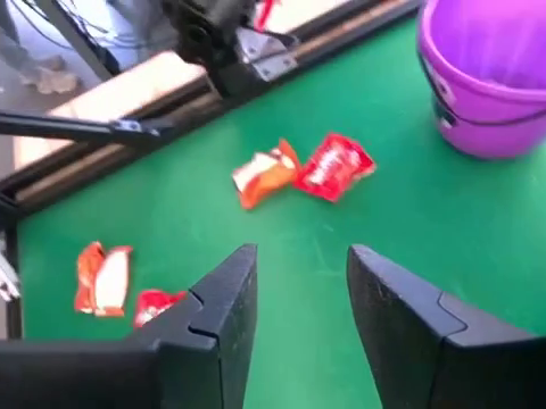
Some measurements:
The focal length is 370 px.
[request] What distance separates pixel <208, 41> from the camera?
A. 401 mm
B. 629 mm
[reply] A.
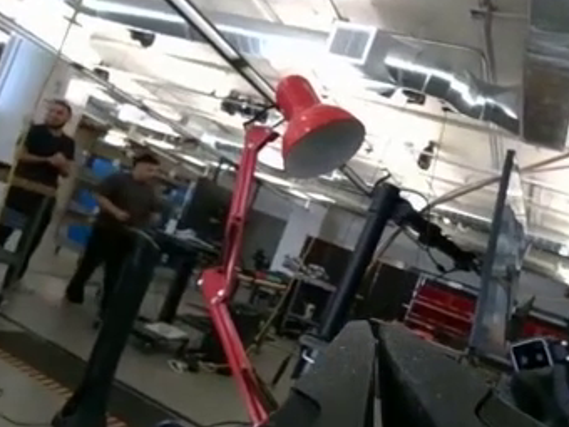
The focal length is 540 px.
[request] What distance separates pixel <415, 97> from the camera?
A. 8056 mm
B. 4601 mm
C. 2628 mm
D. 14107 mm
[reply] B.
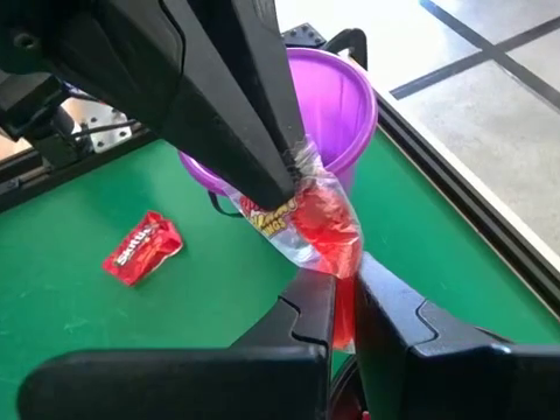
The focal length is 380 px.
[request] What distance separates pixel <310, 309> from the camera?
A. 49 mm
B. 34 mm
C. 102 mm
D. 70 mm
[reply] D.
